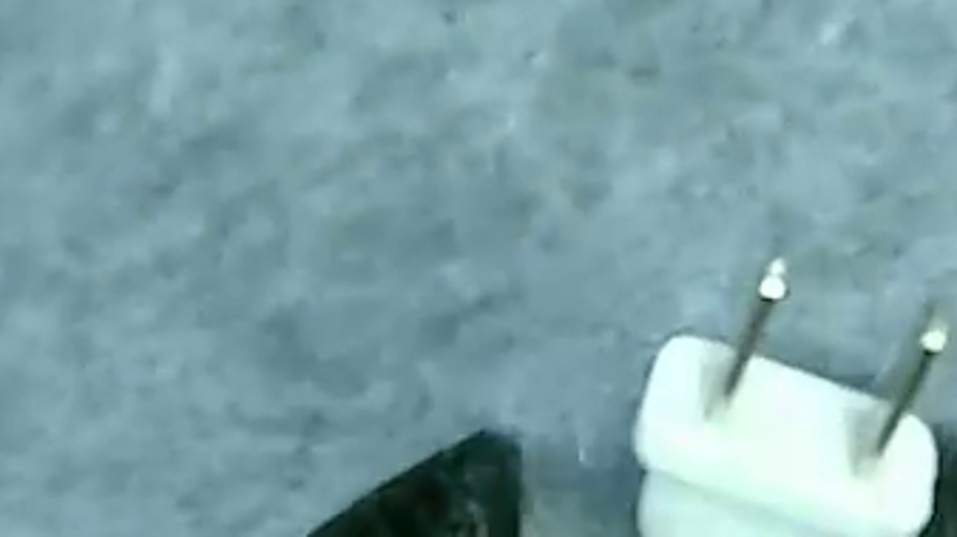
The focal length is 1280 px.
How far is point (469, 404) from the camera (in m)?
0.110
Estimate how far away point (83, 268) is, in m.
0.103
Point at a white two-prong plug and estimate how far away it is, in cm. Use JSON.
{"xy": [776, 475], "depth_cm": 10.6}
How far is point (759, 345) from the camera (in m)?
0.108
